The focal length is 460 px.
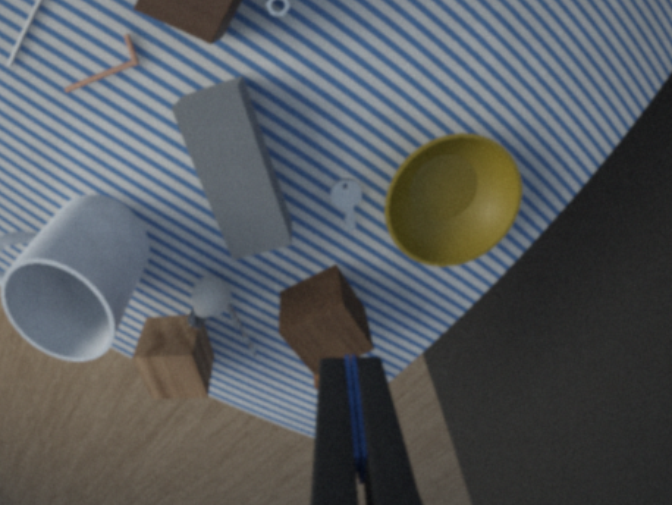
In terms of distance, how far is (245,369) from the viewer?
40.7 centimetres

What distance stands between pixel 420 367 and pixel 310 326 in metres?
1.393

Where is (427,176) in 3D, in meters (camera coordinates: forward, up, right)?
(0.319, 0.054, 0.066)

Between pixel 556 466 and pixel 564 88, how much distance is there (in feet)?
1.491

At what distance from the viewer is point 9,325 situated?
1.366 m

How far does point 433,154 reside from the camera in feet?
1.012

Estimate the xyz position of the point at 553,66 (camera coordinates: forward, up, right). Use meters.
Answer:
(0.286, 0.132, 0.161)

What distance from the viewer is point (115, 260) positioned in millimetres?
270

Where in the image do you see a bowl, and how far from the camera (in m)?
(452, 200), 0.331 m

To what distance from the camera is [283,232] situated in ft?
0.974

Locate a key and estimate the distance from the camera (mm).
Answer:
[347,198], 323 mm

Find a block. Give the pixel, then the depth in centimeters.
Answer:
(234, 168), 27.0 centimeters

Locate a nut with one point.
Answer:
(283, 11)

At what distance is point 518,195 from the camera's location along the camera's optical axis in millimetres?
304

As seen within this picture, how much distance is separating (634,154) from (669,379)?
14.47 inches

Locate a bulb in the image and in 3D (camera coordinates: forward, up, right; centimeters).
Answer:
(209,300), at (32.6, -3.6, -9.3)

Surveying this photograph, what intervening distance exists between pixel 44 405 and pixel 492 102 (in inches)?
80.20

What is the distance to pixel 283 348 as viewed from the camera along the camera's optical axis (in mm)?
397

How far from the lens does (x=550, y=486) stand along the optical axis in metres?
0.482
